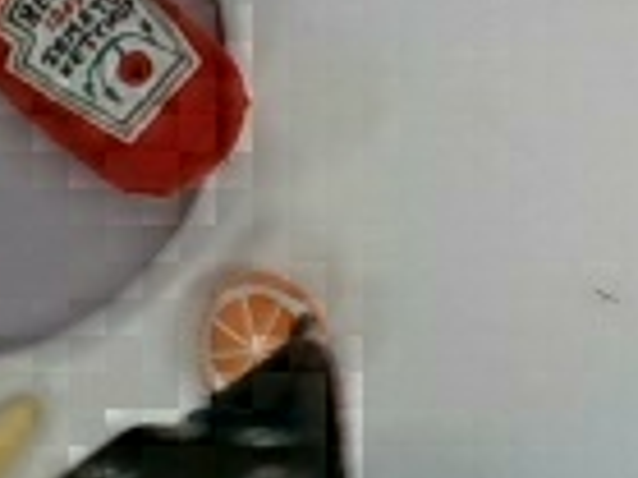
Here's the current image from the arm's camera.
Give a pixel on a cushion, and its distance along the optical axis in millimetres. I can't spot any cushion.
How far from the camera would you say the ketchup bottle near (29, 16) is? That's 530 millimeters.
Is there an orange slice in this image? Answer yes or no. Yes
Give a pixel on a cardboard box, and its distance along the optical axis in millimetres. I don't see any cardboard box in this image.
